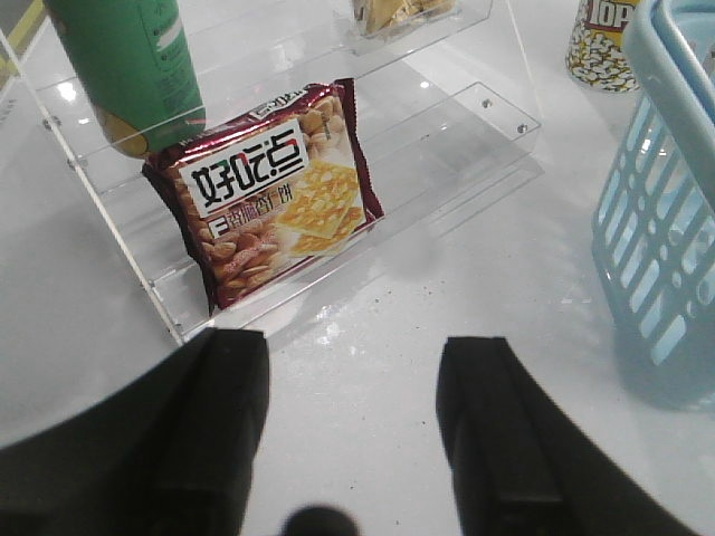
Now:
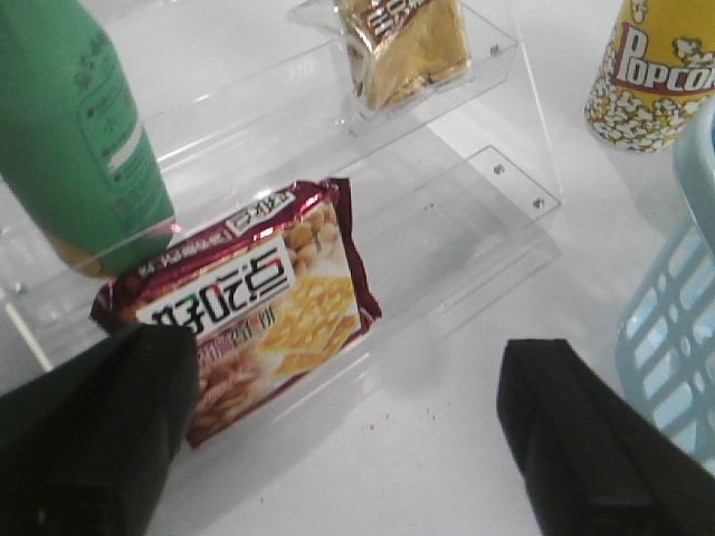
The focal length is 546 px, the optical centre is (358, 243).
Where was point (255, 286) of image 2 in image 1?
[275, 161]
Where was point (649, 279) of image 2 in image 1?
[614, 164]
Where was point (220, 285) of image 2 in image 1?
[246, 155]
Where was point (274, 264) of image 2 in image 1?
[291, 143]
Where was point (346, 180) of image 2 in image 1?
[351, 79]
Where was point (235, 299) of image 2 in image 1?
[258, 171]
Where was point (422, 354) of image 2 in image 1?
[420, 249]
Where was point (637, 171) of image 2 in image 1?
[612, 106]
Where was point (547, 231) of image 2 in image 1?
[531, 154]
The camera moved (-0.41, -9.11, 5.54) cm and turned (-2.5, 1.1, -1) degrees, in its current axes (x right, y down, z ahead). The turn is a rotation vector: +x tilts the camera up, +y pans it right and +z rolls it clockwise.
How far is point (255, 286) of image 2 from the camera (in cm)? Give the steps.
Match in image 1: (275, 161)
Lens distortion: small
With the camera's turn undone = (275, 161) rotated by (2.5, -1.1, 1) degrees = (265, 135)
Parallax in y = 135 - 286 = -151 px
Pixels from centre = 135 - 243 = -108 px
Depth = (focal length * move down - pixels from centre * move ahead) / parallax = (546 * (-9.11) - (-108) * 5.54) / (-151) = (-4974.06 - (-598.32)) / (-151) = -4375.74 / (-151) = 29.0 cm
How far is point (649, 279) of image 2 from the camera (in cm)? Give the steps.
Match in image 1: (614, 164)
Lens distortion: small
With the camera's turn undone = (614, 164) rotated by (2.5, -1.1, 1) degrees = (605, 145)
Parallax in y = 145 - 279 = -134 px
Pixels from centre = 145 - 243 = -98 px
Depth = (focal length * move down - pixels from centre * move ahead) / parallax = (546 * (-9.11) - (-98) * 5.54) / (-134) = (-4974.06 - (-542.92)) / (-134) = -4431.14 / (-134) = 33.1 cm
